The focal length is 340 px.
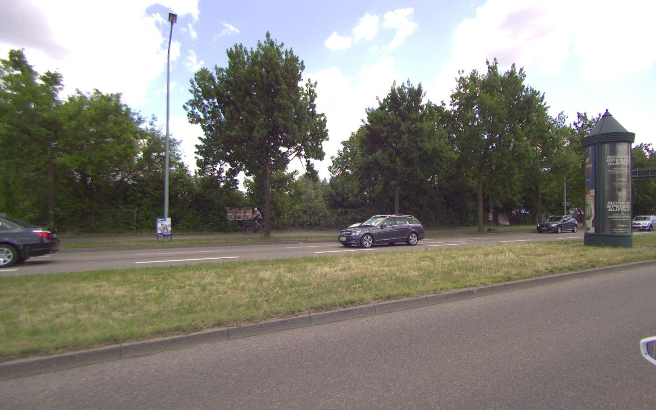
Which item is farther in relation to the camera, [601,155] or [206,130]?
[206,130]

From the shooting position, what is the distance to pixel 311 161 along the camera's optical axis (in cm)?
2257

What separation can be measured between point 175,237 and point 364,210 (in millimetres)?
16455

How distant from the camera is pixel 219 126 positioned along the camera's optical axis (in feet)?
58.0

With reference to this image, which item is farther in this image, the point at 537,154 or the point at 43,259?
the point at 537,154

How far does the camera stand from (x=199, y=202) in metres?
23.7

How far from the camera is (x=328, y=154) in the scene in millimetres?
36645

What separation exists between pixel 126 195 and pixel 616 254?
26572 mm

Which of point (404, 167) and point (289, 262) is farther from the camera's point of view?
point (404, 167)

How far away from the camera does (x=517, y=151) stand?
92.5ft

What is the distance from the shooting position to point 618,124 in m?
13.4

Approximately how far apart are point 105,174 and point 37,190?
602cm

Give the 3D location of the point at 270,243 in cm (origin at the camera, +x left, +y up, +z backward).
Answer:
(304, -174, -1697)

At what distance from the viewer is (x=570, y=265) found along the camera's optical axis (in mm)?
7703

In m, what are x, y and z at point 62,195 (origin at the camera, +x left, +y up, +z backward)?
(15.37, 0.63, -19.32)

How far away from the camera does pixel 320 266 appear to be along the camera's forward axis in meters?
6.76

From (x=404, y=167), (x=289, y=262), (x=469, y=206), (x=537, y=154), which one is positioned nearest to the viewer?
(x=289, y=262)

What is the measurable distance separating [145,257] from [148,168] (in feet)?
40.7

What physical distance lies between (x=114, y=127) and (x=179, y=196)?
25.7ft

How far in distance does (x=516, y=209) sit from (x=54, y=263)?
51.9 metres

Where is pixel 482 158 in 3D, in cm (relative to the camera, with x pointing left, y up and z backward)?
(-1311, 404, -2897)

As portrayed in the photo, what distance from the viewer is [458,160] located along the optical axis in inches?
1326

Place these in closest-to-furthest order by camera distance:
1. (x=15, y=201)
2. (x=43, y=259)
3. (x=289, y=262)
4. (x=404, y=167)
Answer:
(x=289, y=262) → (x=43, y=259) → (x=15, y=201) → (x=404, y=167)
